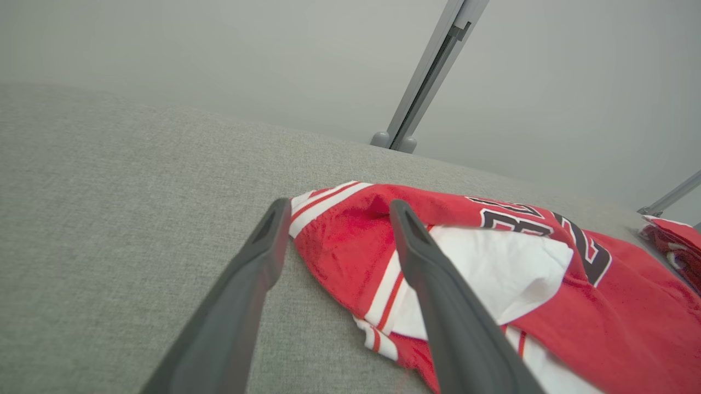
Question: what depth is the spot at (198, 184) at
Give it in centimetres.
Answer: roughly 21.0 centimetres

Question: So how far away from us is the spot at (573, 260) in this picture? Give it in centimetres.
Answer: roughly 20.8 centimetres

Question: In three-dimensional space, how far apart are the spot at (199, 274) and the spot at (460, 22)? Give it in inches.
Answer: roughly 23.5 inches

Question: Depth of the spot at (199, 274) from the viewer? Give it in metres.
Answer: roughly 0.157 metres

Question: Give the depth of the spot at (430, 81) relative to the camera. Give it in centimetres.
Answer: roughly 59.7 centimetres

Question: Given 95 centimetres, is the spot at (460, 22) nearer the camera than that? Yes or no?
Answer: yes

